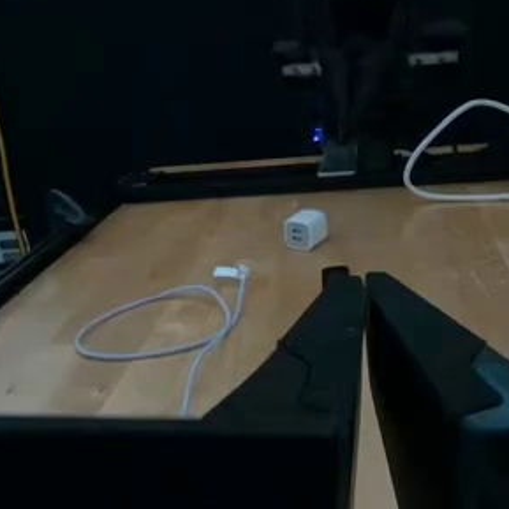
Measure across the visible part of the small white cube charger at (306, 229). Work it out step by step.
Physical span: about 4.8 cm
Edges: (284, 229), (328, 229)
Apparent span = 328 - 284 = 44 px
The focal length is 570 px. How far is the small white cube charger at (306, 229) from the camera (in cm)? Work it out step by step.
Distance from the camera = focal length * physical span / apparent span = 570 * 4.8 / 44 = 62.2 cm
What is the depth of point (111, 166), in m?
1.423
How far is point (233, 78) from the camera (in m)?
1.248
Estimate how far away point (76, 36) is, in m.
1.331
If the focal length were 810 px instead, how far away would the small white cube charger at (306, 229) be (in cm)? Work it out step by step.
Distance from the camera = focal length * physical span / apparent span = 810 * 4.8 / 44 = 88.4 cm
